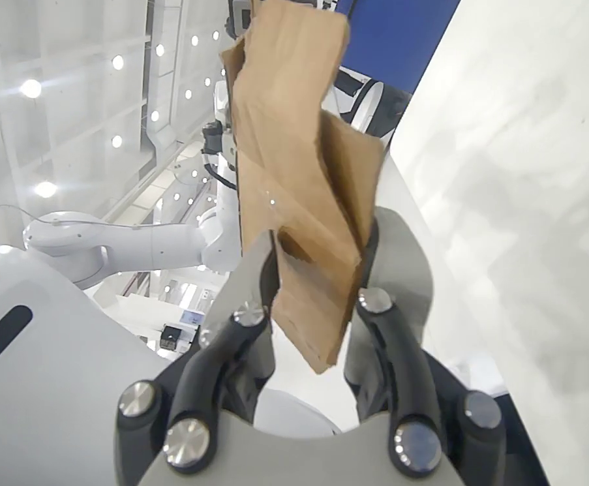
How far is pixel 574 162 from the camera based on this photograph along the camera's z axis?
24.8 centimetres

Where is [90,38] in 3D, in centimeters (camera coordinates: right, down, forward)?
(-279.3, -282.7, 401.5)

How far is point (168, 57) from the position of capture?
529.8 cm

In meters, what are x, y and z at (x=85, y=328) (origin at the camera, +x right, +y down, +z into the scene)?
(-0.263, 0.109, 0.392)

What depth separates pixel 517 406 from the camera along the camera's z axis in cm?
24.1

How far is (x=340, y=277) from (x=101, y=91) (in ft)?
18.86

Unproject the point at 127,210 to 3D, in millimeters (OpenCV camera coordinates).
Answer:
(-2973, -602, 5576)

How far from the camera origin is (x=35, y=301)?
36.5 centimetres

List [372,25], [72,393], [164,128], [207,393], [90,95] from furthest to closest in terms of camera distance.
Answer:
[164,128]
[90,95]
[372,25]
[72,393]
[207,393]

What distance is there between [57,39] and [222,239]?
16.151 feet

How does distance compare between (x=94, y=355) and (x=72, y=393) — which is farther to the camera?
(x=94, y=355)

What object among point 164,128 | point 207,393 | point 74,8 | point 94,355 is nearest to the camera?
point 207,393

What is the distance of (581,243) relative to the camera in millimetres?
227

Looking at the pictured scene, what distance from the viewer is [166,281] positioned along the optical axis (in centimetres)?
515.0

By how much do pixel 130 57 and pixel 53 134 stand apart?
173.4 centimetres

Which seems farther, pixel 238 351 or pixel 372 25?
pixel 372 25

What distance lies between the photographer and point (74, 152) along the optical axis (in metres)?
4.46

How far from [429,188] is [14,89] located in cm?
496.0

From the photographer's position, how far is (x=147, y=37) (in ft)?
15.93

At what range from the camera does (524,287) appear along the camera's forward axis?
266mm

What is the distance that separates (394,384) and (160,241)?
587mm

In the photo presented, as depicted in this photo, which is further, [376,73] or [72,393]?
[376,73]
